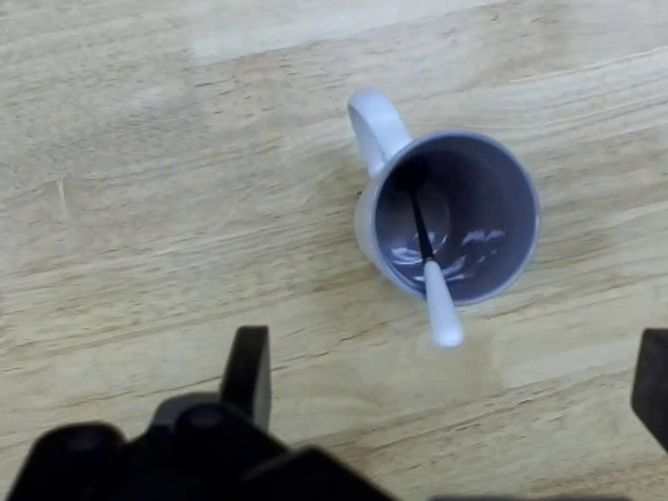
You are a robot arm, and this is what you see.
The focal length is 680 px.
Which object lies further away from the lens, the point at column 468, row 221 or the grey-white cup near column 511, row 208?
The point at column 468, row 221.

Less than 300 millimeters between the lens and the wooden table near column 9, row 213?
No.

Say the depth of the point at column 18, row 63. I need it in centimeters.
Roughly 42.6 centimeters.

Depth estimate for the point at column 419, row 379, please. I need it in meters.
Roughly 0.458 meters.

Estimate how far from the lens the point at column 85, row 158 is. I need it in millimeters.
Roughly 432 millimeters.

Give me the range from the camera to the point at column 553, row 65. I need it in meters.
Roughly 0.457 meters.

